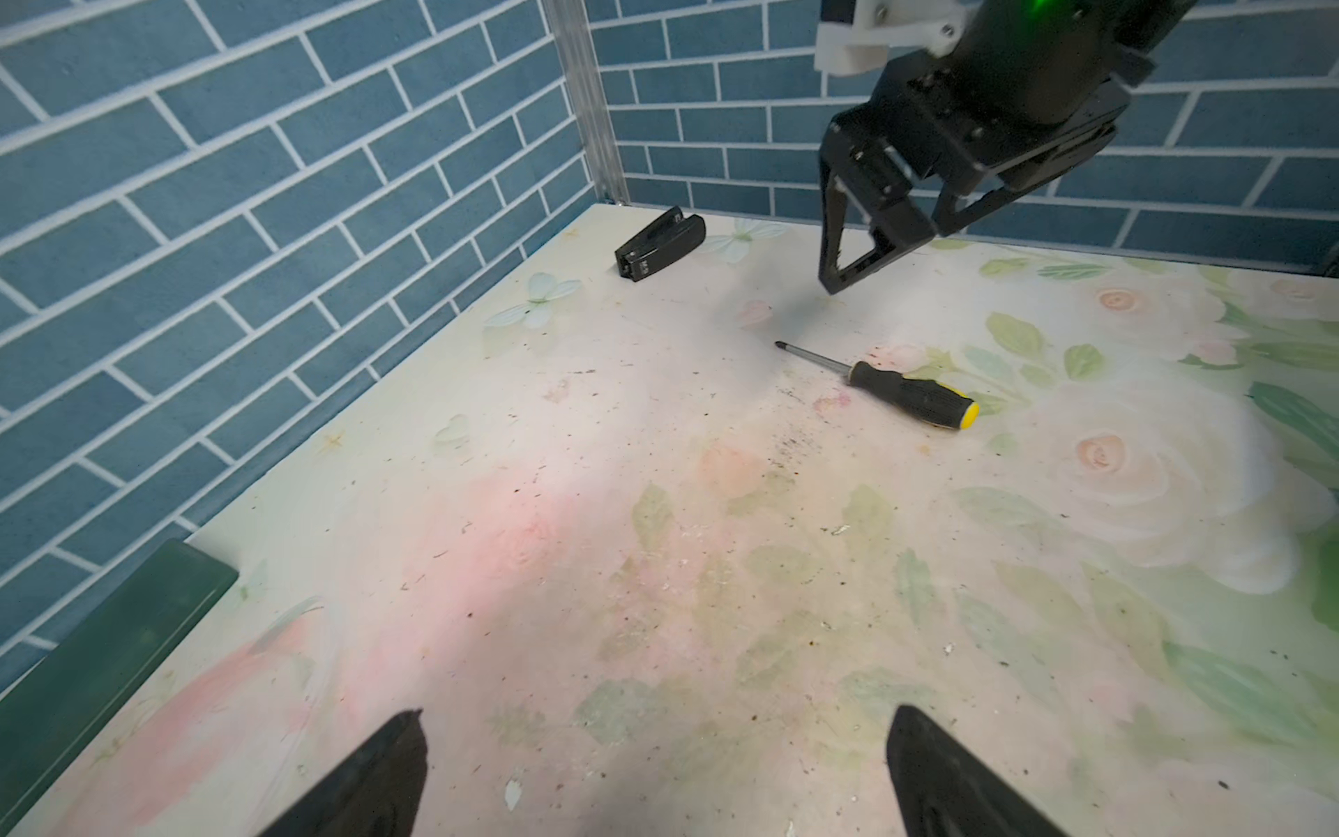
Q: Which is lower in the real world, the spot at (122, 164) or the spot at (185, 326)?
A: The spot at (185, 326)
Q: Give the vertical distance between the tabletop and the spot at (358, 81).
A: 8.0in
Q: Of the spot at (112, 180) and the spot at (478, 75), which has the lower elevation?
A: The spot at (478, 75)
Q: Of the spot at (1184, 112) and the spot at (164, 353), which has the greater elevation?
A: The spot at (164, 353)
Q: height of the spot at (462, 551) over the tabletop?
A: 0.0in
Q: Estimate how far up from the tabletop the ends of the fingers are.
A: 6.3in
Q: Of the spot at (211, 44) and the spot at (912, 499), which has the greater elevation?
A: The spot at (211, 44)
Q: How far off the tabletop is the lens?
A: 10.3in
